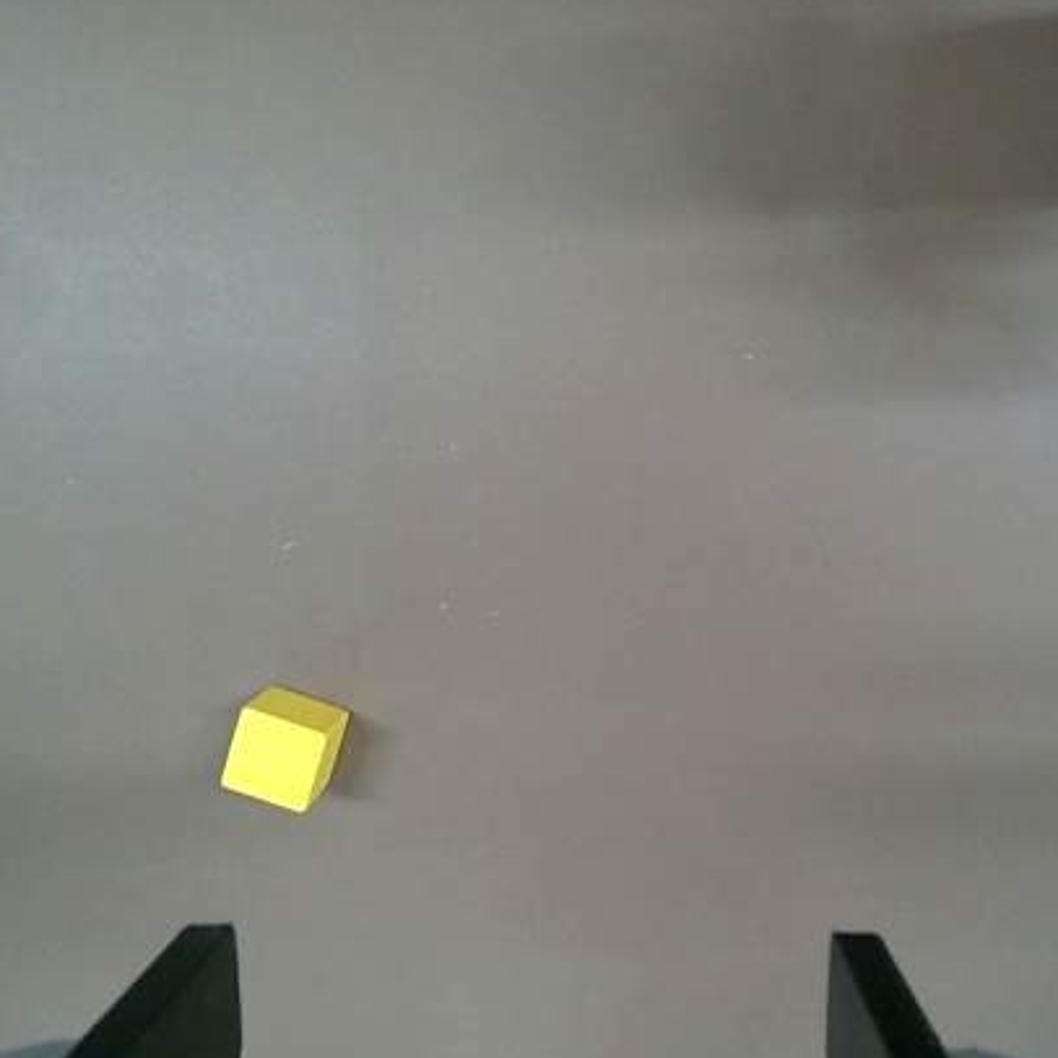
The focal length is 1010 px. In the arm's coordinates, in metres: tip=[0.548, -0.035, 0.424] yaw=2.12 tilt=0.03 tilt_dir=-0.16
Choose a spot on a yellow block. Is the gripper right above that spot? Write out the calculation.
Yellow block: at (287, 736)
Where the gripper would land: (600, 590)
Error right in the image ≈ -0.172 m
Error up in the image ≈ -0.073 m
Image right, in the arm's axes = (cos(yaw), sin(yaw)) = (cos(2.12), sin(2.12)) = (-0.522, 0.853)
Image up, in the arm's axes = (-sin(yaw), cos(yaw)) = (-0.853, -0.522)
Move = error right · image right + error up · image up = -0.172 · (-0.522, 0.853) + (-0.073) · (-0.853, -0.522) = (0.152, -0.109) m
New position = tip + move = (0.548, -0.035) + (0.152, -0.109) = (0.700, -0.144) m
Distance to move = √(0.152² + (-0.109)²) = 0.187 m
Lined up (within 0.02 m)? 0.187 ≥ 0.02, so no
